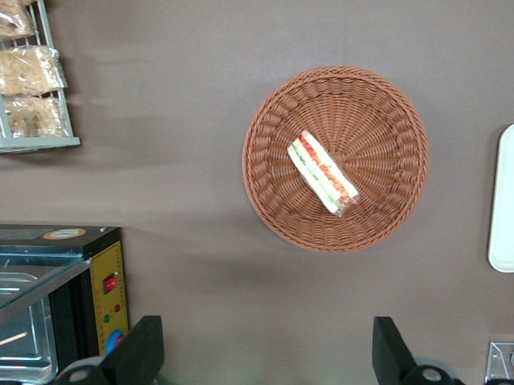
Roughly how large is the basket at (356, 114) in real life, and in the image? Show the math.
Real size ≈ 29.1 cm
Opposite edges: (319, 251), (351, 68)
Apparent size = √((351 − 319)² + (251 − 68)²) = 186 px
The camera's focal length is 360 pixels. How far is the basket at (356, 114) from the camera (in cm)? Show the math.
Distance = focal length × real size / apparent size = 360 × 29.1 / 186 = 56.3 cm
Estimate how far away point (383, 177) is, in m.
0.607
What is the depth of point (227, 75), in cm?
59.1
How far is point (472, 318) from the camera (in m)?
0.673
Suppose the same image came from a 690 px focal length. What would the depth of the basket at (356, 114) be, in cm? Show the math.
Distance = focal length × real size / apparent size = 690 × 29.1 / 186 = 108.0 cm
